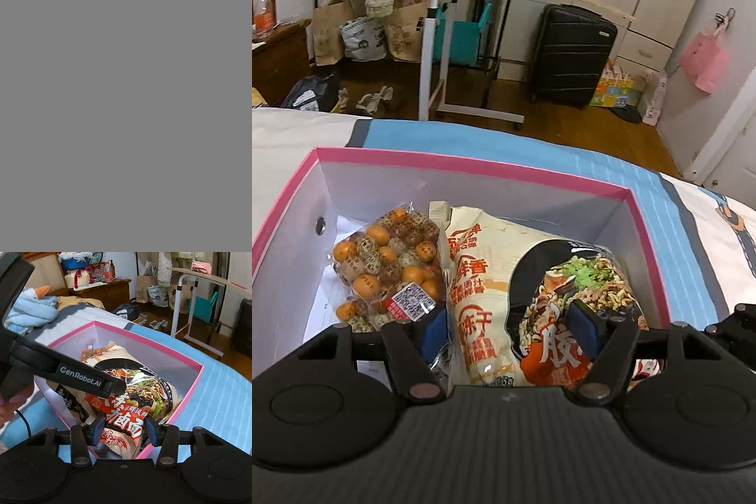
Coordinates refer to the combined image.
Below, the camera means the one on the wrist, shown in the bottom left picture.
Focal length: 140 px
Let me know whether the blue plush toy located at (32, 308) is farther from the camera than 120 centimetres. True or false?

False.

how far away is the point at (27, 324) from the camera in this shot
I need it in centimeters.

55.1

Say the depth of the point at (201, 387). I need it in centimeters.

31.5

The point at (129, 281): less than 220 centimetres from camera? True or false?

True.

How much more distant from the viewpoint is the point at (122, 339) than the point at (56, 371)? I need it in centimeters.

23.4

